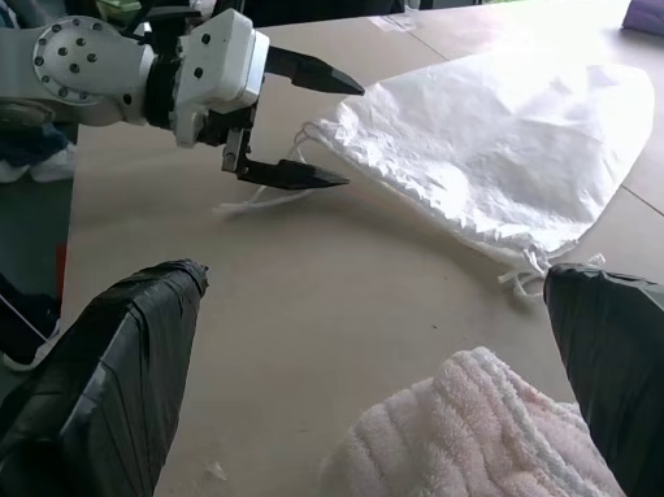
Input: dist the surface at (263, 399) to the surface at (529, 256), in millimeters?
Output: About 176 mm.
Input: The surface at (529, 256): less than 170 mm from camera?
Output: No.
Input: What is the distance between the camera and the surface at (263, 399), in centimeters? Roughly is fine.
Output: About 24 cm.
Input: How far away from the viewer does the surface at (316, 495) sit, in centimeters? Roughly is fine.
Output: About 20 cm.
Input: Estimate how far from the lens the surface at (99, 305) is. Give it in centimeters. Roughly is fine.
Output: About 7 cm.
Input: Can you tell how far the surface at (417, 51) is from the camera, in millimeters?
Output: About 585 mm.
